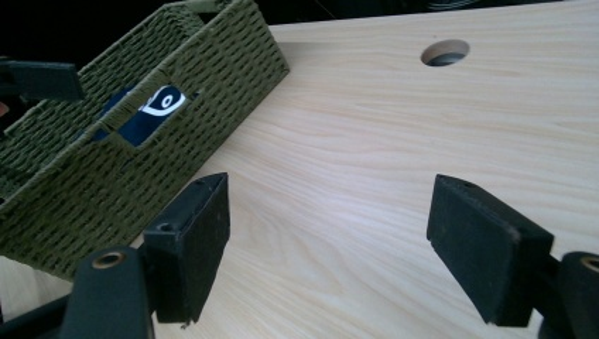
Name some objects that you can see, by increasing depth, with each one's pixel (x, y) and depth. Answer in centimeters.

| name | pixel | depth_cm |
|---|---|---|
| green woven basket | [72, 188] | 30.2 |
| dark blue packet | [167, 99] | 43.8 |

